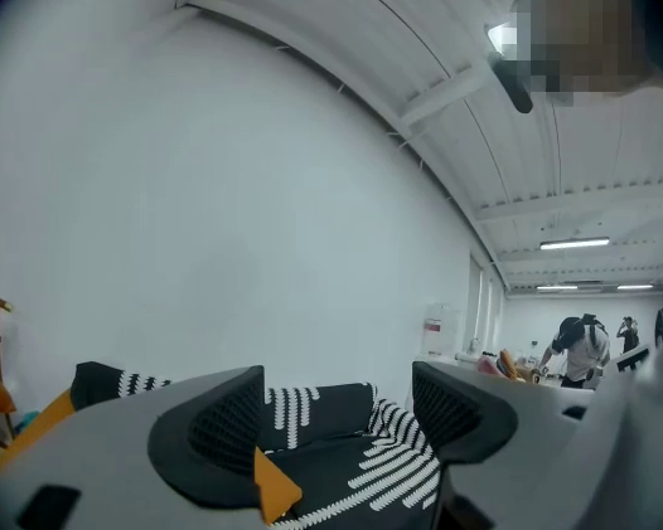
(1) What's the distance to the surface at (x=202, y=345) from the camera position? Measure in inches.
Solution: around 24.6 in
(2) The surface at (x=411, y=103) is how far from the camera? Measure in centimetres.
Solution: around 119.4 cm
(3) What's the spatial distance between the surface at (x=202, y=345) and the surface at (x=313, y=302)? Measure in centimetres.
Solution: around 51.2 cm
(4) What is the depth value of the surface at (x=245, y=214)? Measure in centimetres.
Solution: around 77.4 cm
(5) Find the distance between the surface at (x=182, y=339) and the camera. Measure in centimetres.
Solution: around 58.9 cm
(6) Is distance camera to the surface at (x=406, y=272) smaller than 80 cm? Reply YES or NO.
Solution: NO
